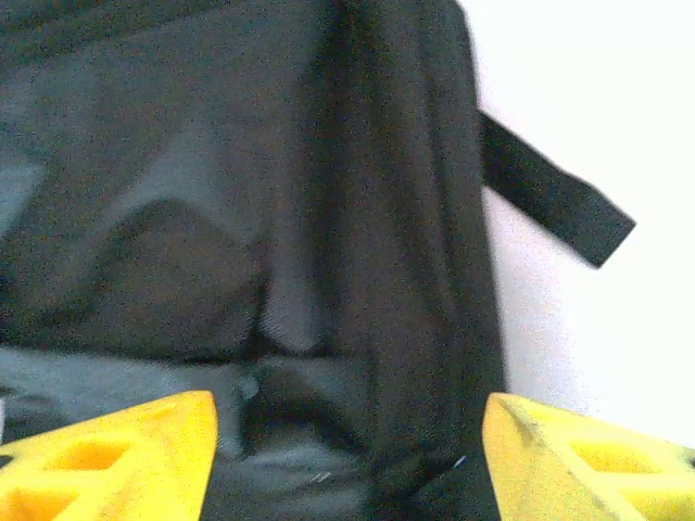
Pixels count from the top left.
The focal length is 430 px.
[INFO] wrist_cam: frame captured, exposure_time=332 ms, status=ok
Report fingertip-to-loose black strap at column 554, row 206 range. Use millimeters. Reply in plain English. The loose black strap at column 554, row 206 sits 145 mm from the gripper's fingertips.
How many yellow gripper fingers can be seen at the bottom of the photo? Two fingers
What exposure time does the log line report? The log line reports an exposure time of 332 ms.
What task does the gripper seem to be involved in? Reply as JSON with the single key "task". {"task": "handling or reaching for a black fabric bag"}
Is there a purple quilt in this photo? No, there isn't.
